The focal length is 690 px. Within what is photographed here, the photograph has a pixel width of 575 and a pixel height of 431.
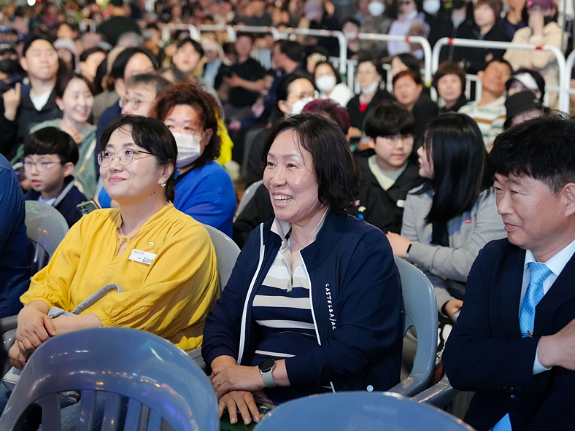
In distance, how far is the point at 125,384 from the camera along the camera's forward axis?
1494 millimetres

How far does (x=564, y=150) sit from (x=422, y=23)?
6.57m

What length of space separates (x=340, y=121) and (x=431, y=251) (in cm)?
93

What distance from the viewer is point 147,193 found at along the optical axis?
230 centimetres

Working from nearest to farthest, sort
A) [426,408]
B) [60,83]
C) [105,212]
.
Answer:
1. [426,408]
2. [105,212]
3. [60,83]

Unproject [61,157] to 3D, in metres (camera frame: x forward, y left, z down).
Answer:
(3.39, 1.11, -0.29)

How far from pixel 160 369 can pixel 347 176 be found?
0.87 meters

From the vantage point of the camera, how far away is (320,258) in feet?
6.52

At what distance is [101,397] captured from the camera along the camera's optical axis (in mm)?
1868

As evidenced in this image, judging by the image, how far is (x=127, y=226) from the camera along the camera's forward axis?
2341 mm

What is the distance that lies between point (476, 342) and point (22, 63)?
494cm

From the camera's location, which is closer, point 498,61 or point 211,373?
point 211,373

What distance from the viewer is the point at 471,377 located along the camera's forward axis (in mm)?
1726

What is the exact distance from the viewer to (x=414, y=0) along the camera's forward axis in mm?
8368

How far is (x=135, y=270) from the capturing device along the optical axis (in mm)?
2216

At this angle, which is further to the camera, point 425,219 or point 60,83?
point 60,83

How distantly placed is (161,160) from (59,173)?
52.2 inches

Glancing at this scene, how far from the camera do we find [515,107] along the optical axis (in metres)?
4.14

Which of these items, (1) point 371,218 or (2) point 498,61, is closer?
(1) point 371,218

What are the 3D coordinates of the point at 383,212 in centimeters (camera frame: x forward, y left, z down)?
(320, -45, -1)

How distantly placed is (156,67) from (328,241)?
3585mm

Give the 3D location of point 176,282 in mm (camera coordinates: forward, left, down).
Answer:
(2153, 344, 209)

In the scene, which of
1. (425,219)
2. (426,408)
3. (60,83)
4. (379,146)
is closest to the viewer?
(426,408)
